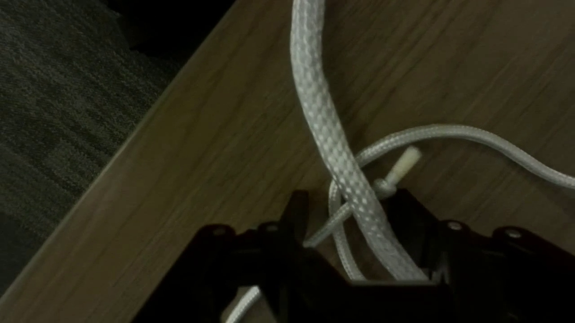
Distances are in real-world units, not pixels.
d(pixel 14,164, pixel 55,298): 88.5 centimeters.
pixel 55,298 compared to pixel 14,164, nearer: Pixel 55,298.
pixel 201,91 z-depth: 15.8 centimeters.
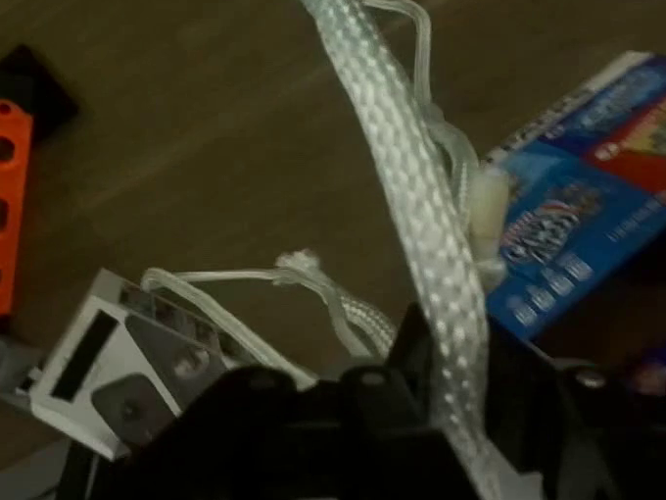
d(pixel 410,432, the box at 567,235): 38.9 centimeters.
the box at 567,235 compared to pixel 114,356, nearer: The box at 567,235.
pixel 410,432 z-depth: 10.4 centimeters.
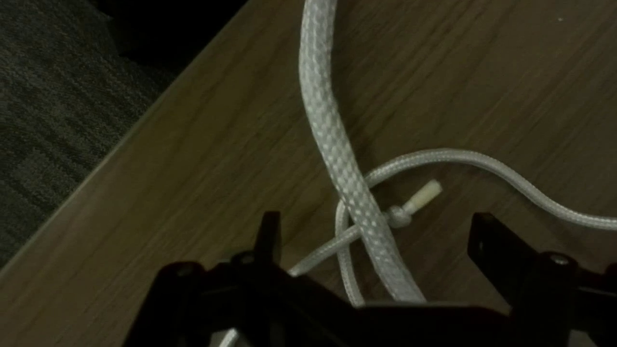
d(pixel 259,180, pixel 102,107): 80.3 centimeters.
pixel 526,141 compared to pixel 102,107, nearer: Pixel 526,141.
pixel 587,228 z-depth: 19.6 centimeters.
